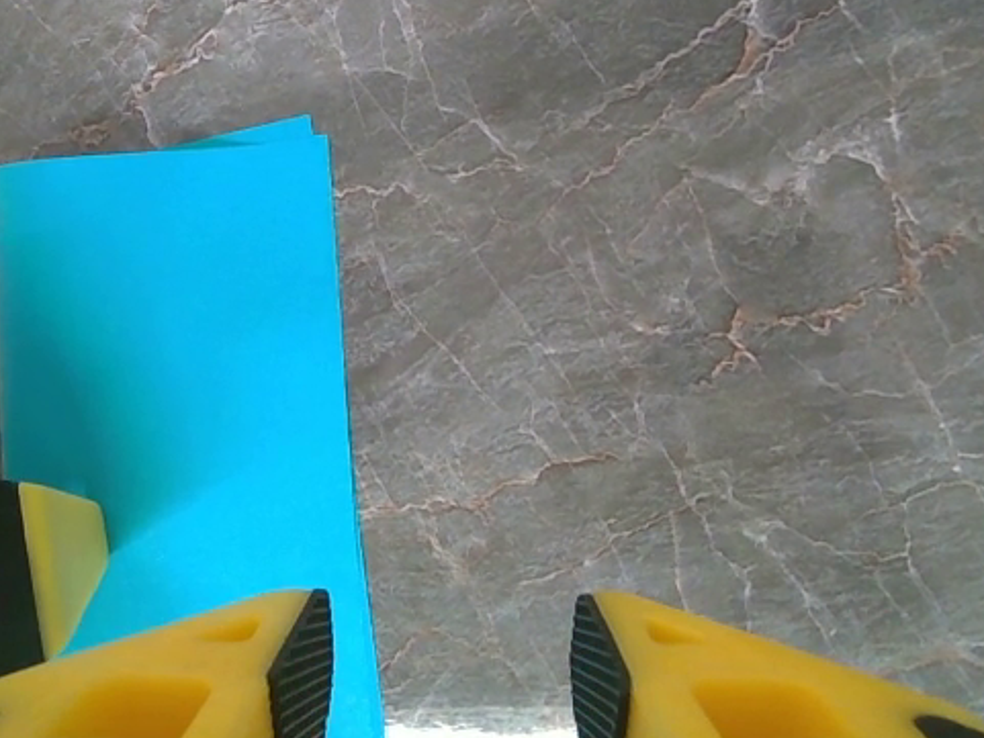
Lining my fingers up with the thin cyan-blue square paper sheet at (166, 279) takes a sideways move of 6.8 centimetres left.
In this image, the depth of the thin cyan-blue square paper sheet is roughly 19.0 centimetres.
